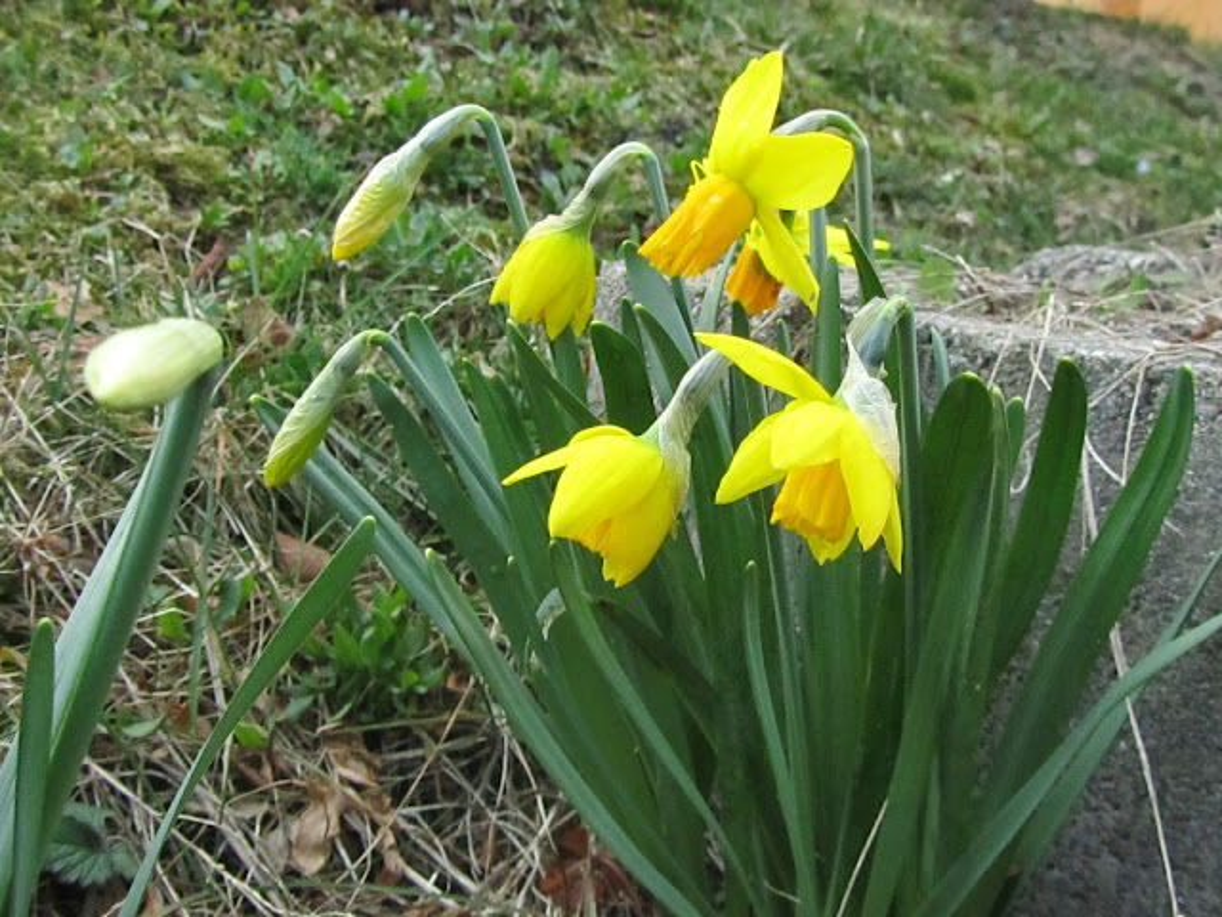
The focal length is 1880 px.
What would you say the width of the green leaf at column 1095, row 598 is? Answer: roughly 1.5 cm
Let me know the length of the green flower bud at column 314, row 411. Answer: roughly 4.4 cm
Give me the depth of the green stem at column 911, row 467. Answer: roughly 46.7 cm
